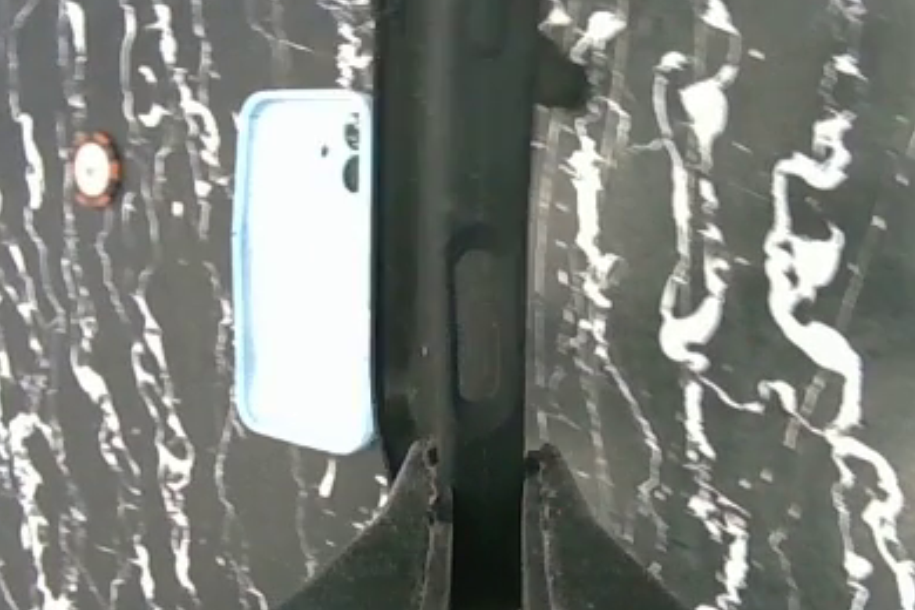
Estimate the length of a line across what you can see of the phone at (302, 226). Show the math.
Physical size ≈ 15.6 cm
Edges: (301, 90), (304, 446)
Size in the image = √((304 - 301)² + (446 - 90)²) = 356 px
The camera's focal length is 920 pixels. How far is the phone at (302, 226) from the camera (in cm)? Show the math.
Depth = focal length × physical size / size in the image = 920 × 15.6 / 356 = 40.3 cm
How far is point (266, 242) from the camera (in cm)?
41.4
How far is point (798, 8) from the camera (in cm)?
28.3
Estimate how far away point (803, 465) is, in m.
0.30
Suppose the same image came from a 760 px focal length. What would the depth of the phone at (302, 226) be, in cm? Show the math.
Depth = focal length × physical size / size in the image = 760 × 15.6 / 356 = 33.3 cm
